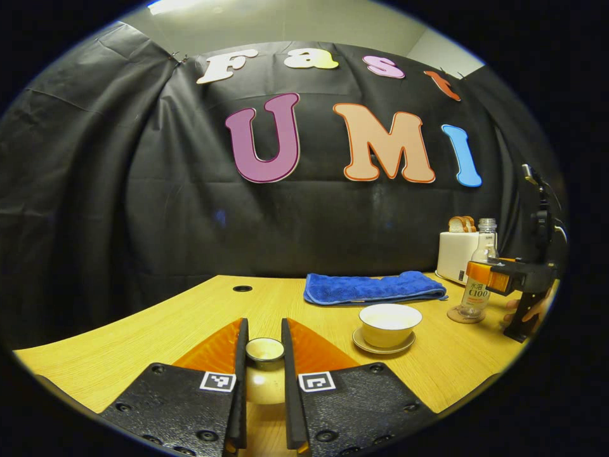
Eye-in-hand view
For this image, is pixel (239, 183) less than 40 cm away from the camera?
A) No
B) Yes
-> A
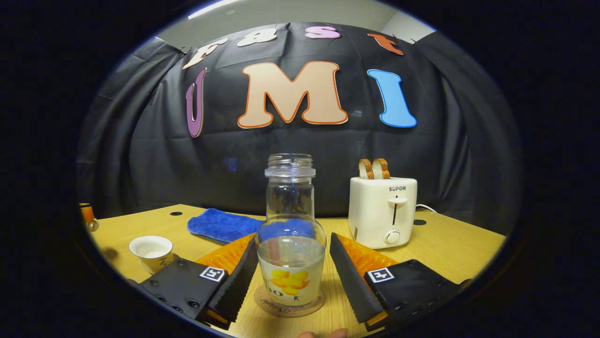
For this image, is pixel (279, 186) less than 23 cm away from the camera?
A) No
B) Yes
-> B
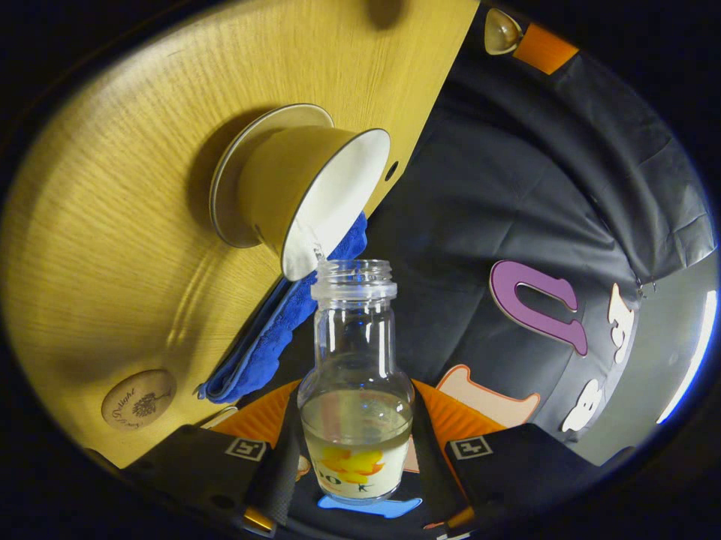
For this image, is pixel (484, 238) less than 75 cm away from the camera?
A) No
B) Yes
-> B
